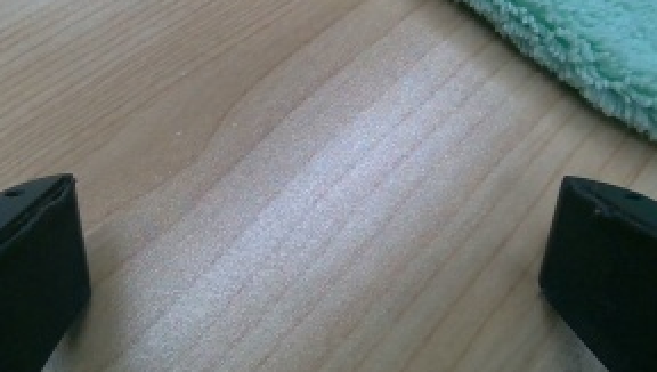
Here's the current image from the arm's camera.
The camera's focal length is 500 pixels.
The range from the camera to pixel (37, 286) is 6.8 cm.
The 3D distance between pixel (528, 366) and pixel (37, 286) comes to 8.6 cm.
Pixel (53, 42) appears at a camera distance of 11.6 cm.
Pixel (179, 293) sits 9.4 cm from the camera.
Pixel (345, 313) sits 9.5 cm from the camera.
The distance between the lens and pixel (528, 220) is 10.8 cm.
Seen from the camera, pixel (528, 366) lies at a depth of 9.5 cm.
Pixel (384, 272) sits 10.0 cm from the camera.
